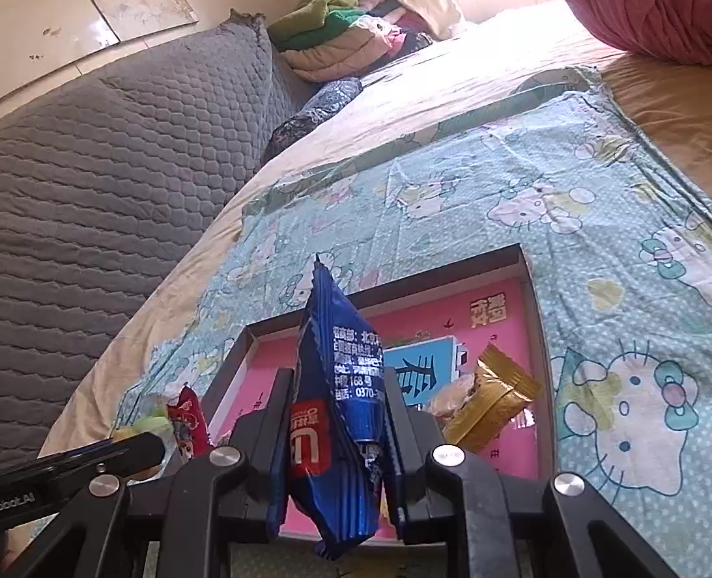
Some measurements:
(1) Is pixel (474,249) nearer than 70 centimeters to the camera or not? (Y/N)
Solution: Y
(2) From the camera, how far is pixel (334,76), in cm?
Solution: Around 170.0 centimeters.
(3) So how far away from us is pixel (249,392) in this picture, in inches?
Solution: 15.2 inches.
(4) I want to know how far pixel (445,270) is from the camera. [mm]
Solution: About 337 millimeters.
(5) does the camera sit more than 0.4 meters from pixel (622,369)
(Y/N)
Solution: N
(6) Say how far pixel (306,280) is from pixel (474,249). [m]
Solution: ~0.223 meters
